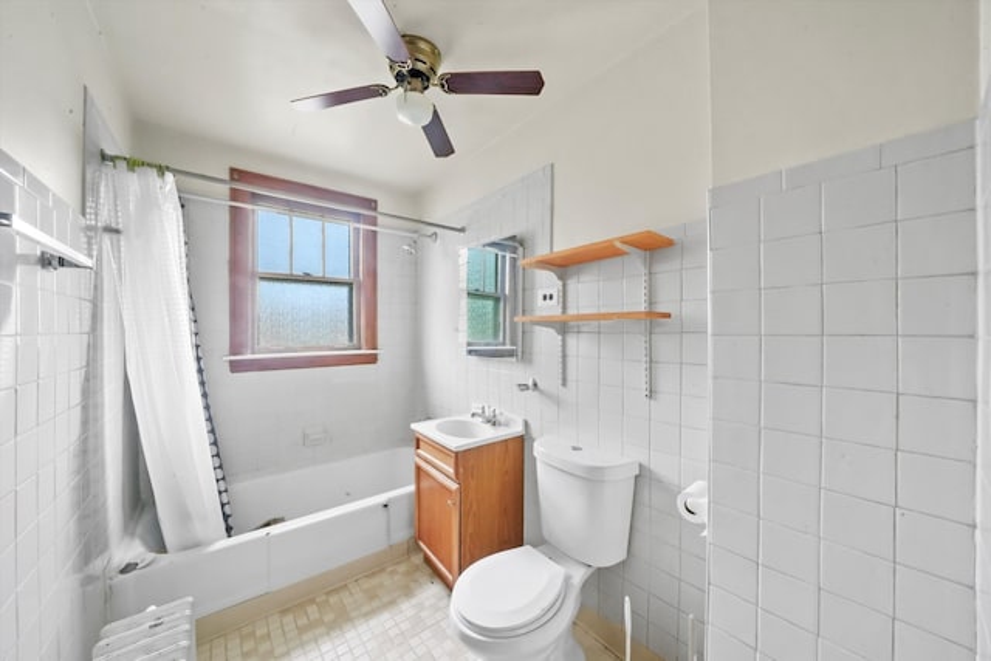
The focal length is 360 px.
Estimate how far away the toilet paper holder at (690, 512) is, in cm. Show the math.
Edge pixels: (702, 480), (702, 537)
Real size ~ 18.2 cm
Size in pixels = 537 - 480 = 57 px
Depth = focal length * real size / size in pixels = 360 * 18.2 / 57 = 114.9 cm
